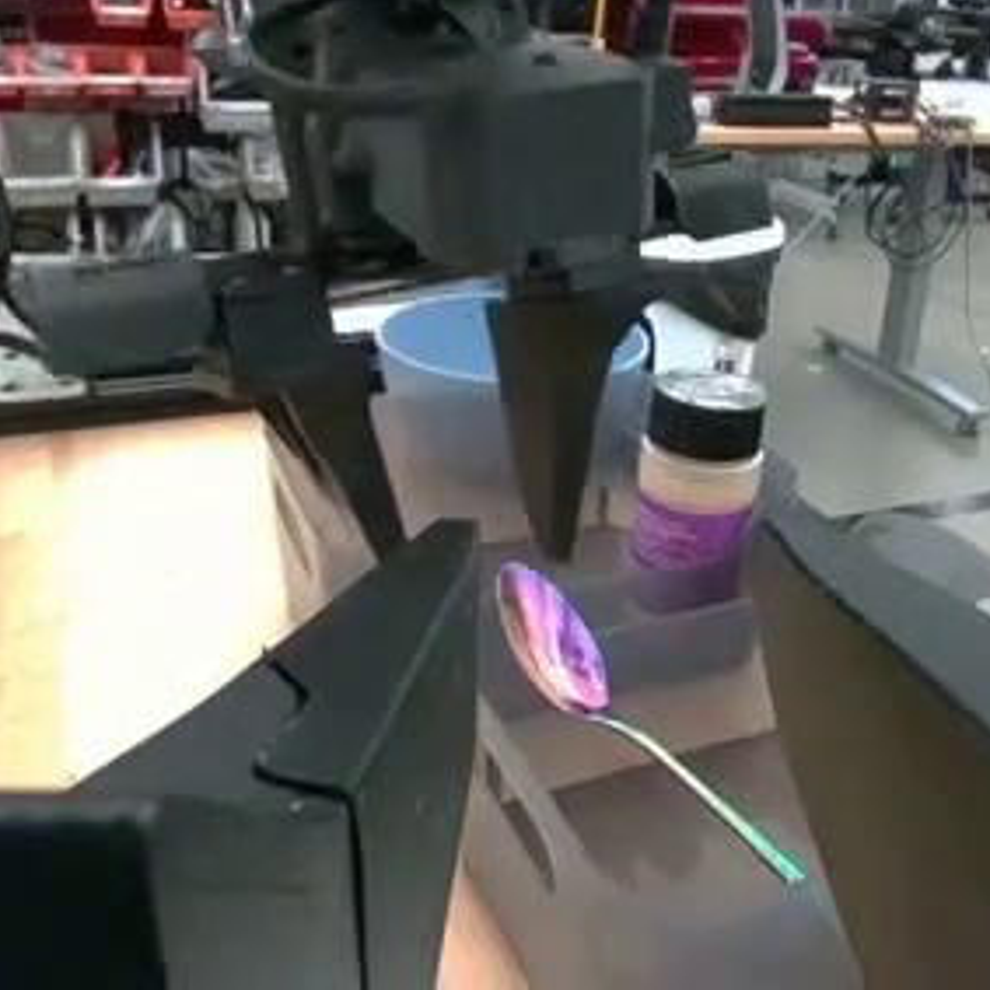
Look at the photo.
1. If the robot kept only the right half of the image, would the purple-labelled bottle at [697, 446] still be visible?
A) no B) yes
B)
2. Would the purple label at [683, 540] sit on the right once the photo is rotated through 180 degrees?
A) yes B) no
B)
